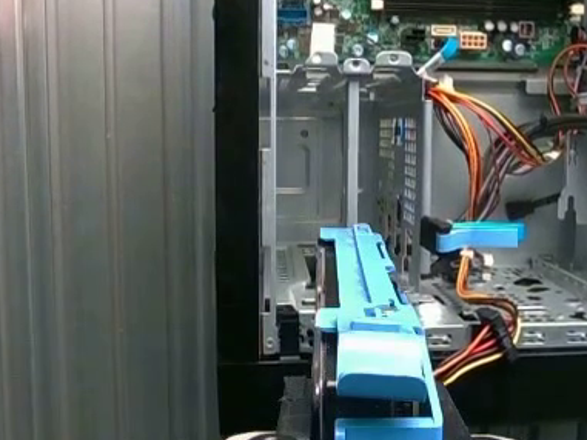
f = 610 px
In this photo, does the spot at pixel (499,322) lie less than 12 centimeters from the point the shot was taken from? Nope.
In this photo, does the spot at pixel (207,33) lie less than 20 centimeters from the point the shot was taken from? Nope.
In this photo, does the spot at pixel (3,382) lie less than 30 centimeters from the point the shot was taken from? Nope.
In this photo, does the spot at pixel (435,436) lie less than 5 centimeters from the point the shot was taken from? Nope.
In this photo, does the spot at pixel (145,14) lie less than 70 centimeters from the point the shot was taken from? Yep.
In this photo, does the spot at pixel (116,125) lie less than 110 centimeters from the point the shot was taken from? Yep.
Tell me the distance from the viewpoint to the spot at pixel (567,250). Approximately 46.0 centimeters.
